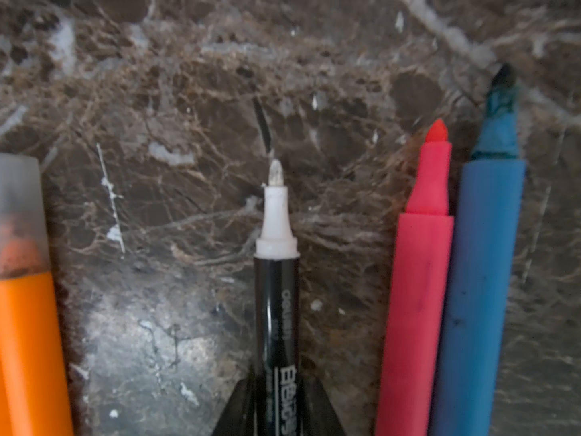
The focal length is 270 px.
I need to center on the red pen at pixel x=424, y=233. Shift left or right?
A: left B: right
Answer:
B
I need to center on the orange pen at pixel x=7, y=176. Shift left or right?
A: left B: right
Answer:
A
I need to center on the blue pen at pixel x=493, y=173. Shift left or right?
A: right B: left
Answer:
A
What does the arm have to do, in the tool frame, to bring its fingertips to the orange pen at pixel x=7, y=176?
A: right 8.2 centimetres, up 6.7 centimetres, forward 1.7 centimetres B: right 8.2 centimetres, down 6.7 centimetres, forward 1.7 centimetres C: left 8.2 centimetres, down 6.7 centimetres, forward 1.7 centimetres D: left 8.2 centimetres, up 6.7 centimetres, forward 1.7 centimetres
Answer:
D
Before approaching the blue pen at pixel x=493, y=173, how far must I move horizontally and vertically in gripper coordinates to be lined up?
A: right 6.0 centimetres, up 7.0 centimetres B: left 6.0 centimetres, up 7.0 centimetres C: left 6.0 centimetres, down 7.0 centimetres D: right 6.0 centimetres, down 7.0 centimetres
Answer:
A
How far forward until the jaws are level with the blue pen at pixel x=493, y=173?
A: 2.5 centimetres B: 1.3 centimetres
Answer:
B
